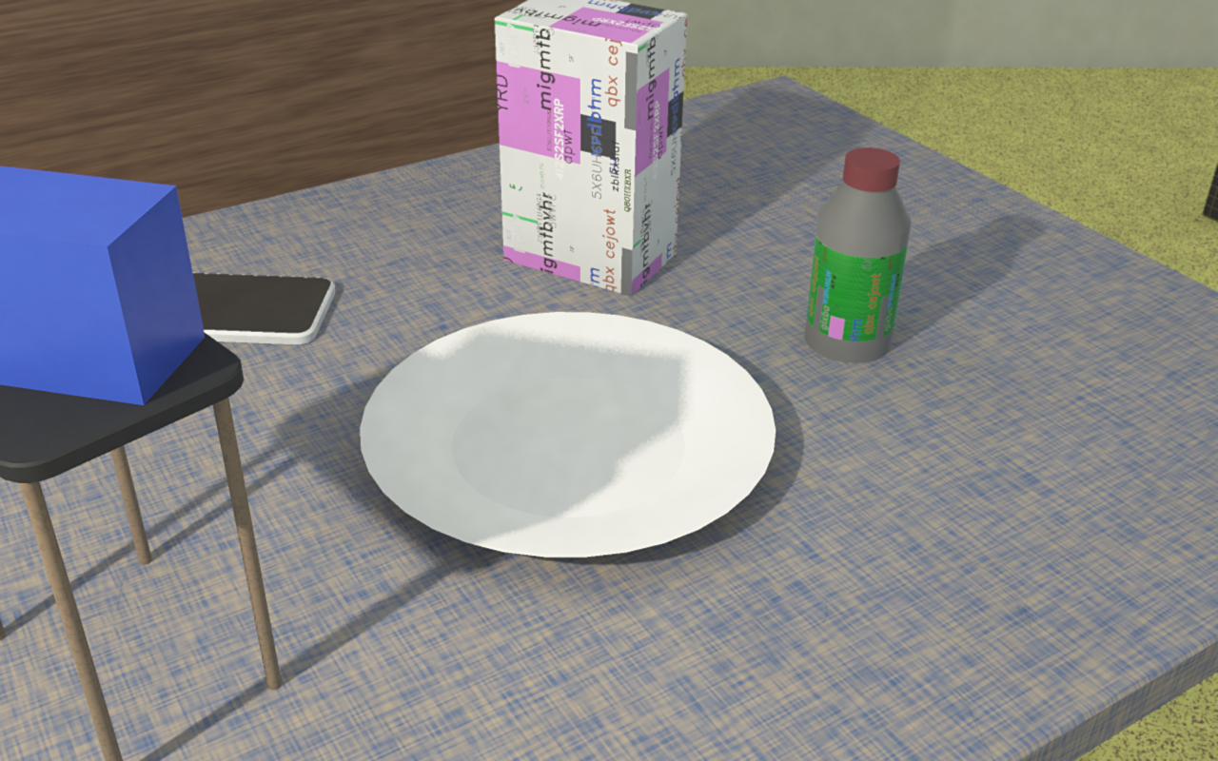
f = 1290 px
need width of the bottle
A rough figure will do.
Answer:
2 inches
Estimate how far the box at 590,138 lies from the plate at 567,434 in the physical scene. A rough figure will do.
Answer:
8 inches
How long is it, the bottle? A rough figure will do.
Answer:
5 inches
